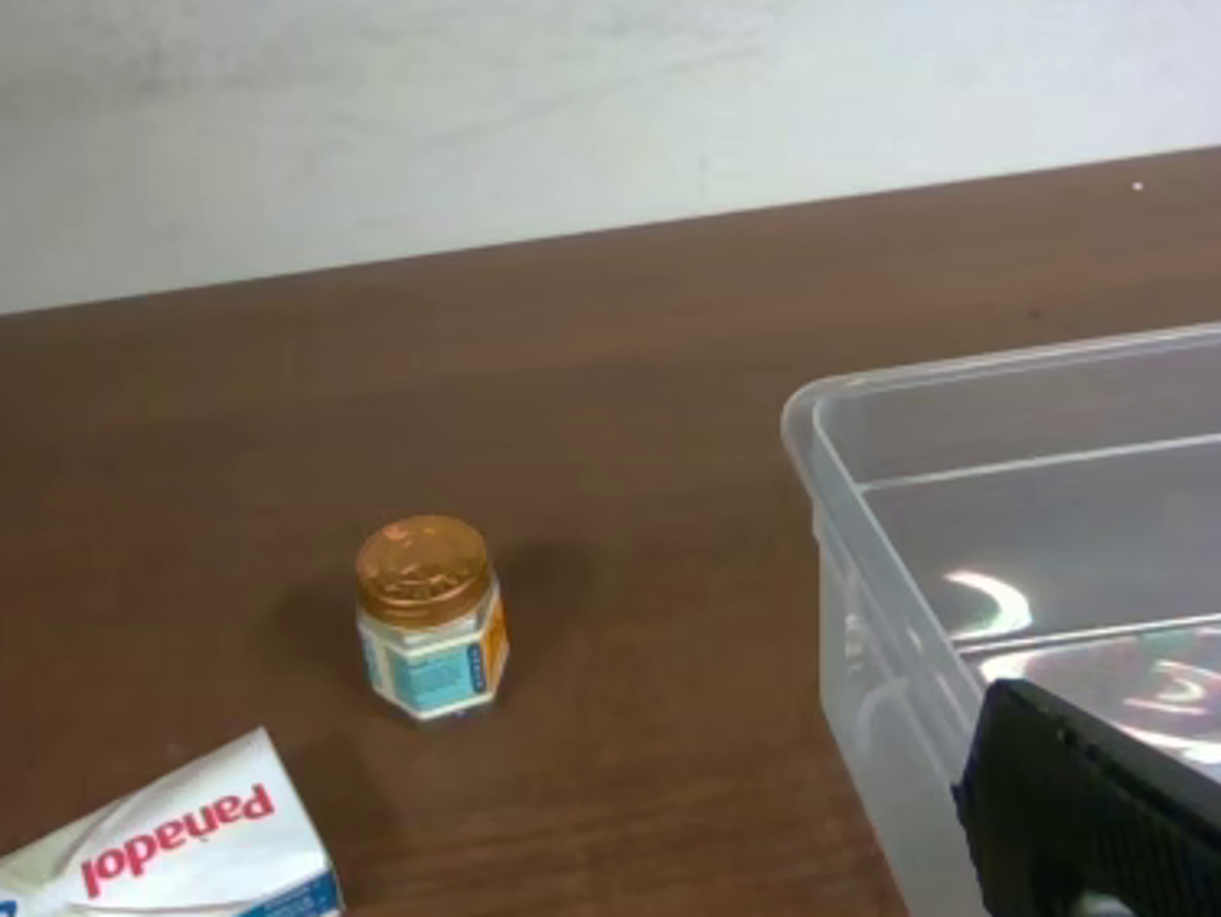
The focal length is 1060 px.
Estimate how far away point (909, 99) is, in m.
0.613
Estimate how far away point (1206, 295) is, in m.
0.479
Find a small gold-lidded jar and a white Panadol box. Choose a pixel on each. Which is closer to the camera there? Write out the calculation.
Small gold-lidded jar: pixel (432, 618), depth ≈ 30.5 cm
White Panadol box: pixel (142, 859), depth ≈ 26.0 cm
Depths: 26.0 < 30.5
Closer: white Panadol box
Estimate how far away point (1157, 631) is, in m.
0.311
